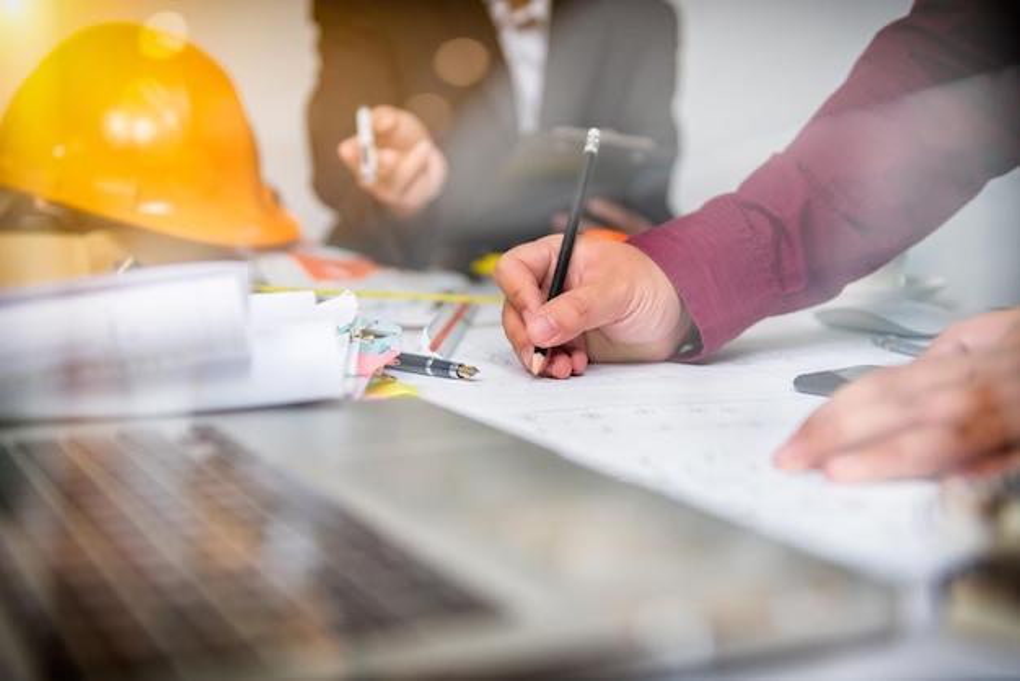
Estimate how far from the lens the black pencil seen at (571,232) is. Use cm. No need to be exact. ~97 cm
